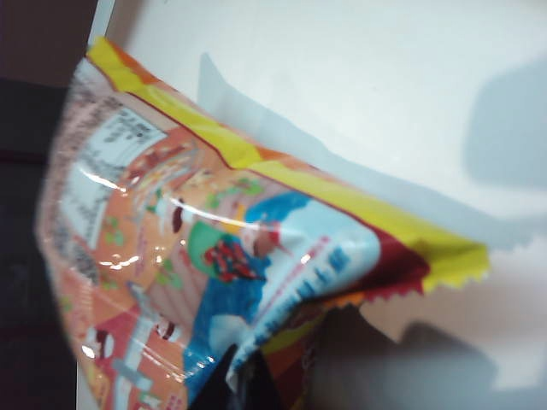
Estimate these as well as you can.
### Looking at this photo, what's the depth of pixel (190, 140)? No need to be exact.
4 inches

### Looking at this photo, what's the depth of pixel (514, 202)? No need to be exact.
3 inches

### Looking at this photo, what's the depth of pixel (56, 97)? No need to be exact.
112 inches

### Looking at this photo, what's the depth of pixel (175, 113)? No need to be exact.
5 inches

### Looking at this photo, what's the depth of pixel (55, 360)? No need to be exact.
94 inches

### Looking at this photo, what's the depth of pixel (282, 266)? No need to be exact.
3 inches

